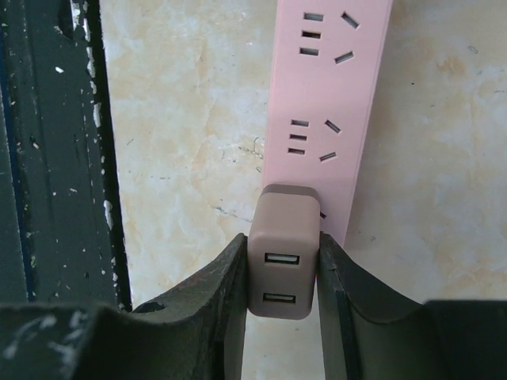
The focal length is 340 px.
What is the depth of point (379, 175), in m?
0.196
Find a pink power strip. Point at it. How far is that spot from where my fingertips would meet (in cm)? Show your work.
Where the fingertips would meet: at (286, 239), depth ≈ 14.9 cm
Pink power strip: at (331, 31), depth ≈ 13.4 cm
Forward = object depth - fingertip depth = 13.4 - 14.9 = -1.5 cm
Right of the fingertips ≈ 1.8 cm
Down from the fingertips ≈ -8.4 cm
Total distance = sqrt(forward^2 + right^2 + down^2) = sqrt((-1.5)^2 + 1.8^2 + (-8.4)^2) = 8.7 cm
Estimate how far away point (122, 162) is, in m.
0.217
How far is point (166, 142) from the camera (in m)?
0.213
